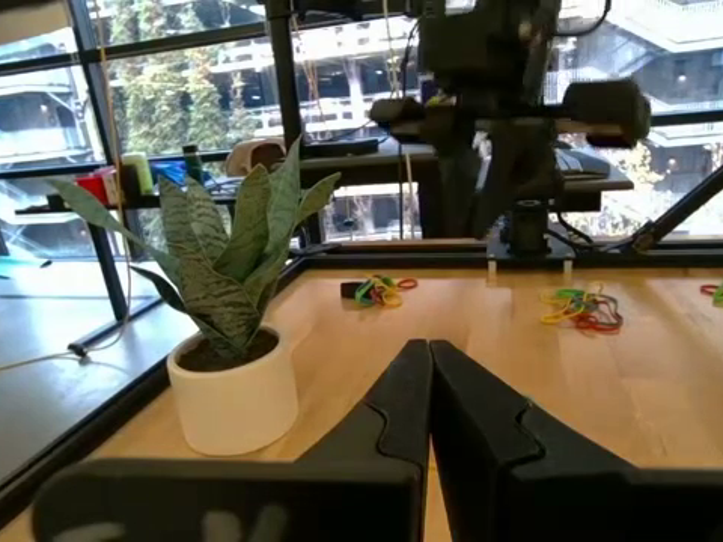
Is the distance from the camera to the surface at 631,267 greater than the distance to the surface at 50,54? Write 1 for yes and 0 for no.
0
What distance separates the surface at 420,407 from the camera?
About 7.2 cm.
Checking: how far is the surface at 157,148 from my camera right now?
About 358.9 cm.
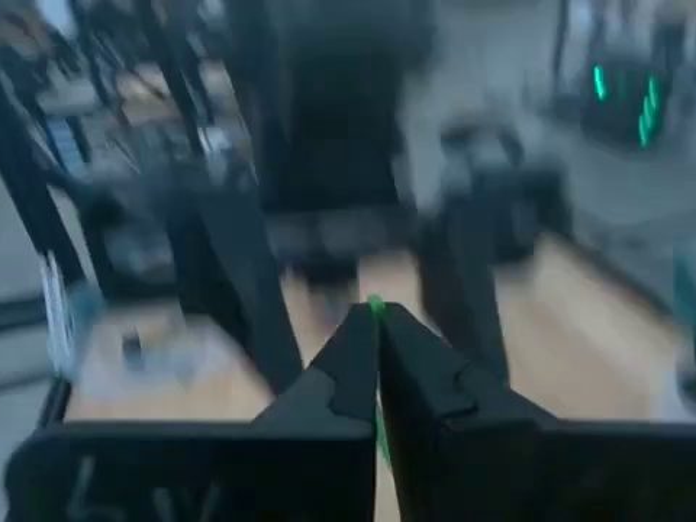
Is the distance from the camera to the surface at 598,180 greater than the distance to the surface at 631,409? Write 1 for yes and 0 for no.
1
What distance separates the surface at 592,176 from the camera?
About 297.4 cm.
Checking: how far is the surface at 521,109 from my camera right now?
About 397.3 cm.
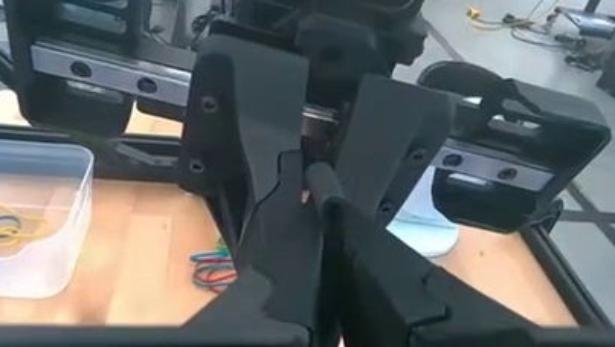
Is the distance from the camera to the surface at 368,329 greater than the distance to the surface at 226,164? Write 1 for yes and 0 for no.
0
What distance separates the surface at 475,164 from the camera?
About 17.3 cm.
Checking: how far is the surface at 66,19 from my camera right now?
About 14.2 cm.
